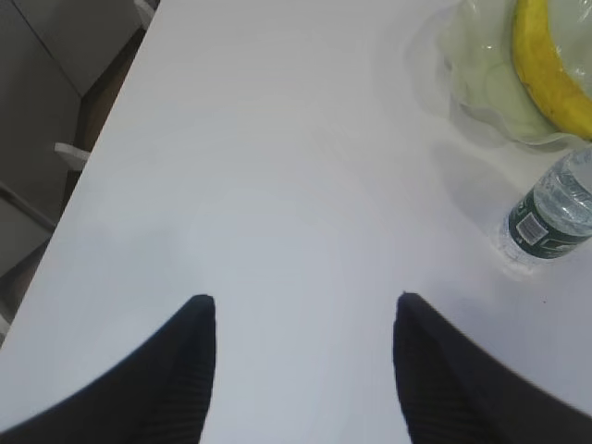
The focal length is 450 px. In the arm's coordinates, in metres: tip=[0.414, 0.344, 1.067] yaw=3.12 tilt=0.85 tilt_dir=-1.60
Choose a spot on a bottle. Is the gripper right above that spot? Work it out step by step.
Bottle: at (549, 222)
Where the gripper would land: (296, 407)
Offset right in the picture ≈ 0.196 m
Offset up in the picture ≈ 0.128 m
Picture right, in the arm's axes = (cos(yaw), sin(yaw)) = (cos(3.12), sin(3.12)) = (-1.000, 0.022)
Picture up, in the arm's axes = (-sin(yaw), cos(yaw)) = (-0.022, -1.000)
Move = offset right · picture right + offset up · picture up = 0.196 · (-1.000, 0.022) + 0.128 · (-0.022, -1.000) = (-0.199, -0.124) m
Target = tip + move = (0.414, 0.344) + (-0.199, -0.124) = (0.215, 0.220) m
Length of the move = √((-0.199)² + (-0.124)²) = 0.234 m
Lined up (within 0.02 m)? 0.234 ≥ 0.02, so no
